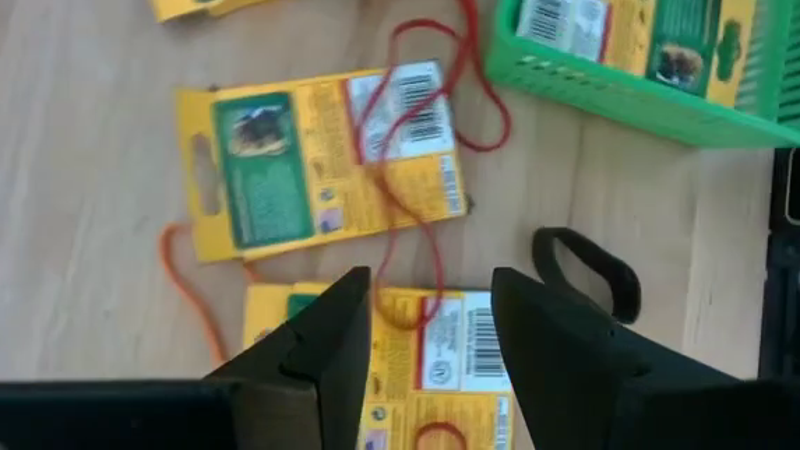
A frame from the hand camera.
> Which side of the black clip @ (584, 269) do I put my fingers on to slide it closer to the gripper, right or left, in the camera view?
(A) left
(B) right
(B)
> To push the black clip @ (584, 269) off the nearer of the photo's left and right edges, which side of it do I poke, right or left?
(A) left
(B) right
(A)
